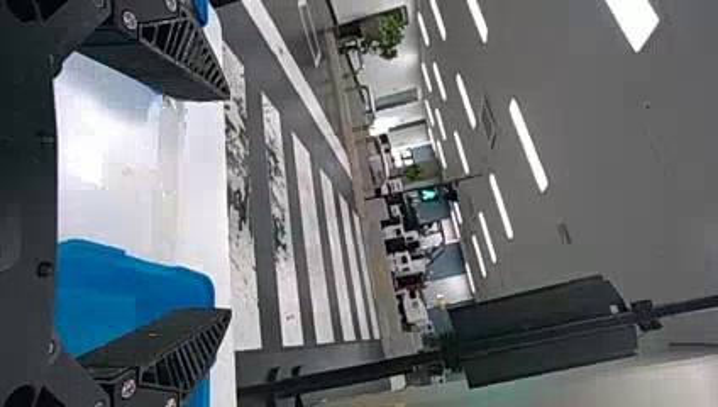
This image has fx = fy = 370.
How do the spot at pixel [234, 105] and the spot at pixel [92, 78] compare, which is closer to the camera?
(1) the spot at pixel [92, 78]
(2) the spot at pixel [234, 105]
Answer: 1
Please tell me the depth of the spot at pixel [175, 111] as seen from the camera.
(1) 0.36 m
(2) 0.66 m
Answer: 2
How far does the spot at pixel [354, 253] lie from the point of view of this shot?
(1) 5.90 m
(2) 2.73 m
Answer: 1
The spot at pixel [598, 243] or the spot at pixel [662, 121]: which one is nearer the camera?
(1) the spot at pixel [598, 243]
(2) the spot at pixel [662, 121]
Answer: 2
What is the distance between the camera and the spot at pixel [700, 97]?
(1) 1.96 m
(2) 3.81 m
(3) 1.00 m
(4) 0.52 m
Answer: 1
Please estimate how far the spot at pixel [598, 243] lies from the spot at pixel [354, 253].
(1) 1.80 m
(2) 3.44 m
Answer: 2
